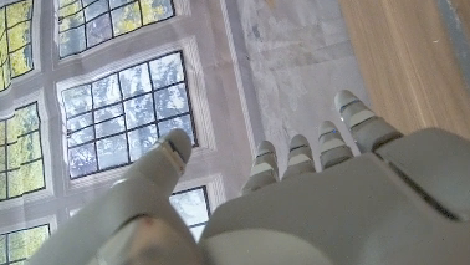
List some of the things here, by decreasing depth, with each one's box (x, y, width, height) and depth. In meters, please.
1. printed window backdrop: [61, 52, 134, 126]; 0.521 m
2. printed window backdrop: [169, 187, 41, 53]; 0.470 m

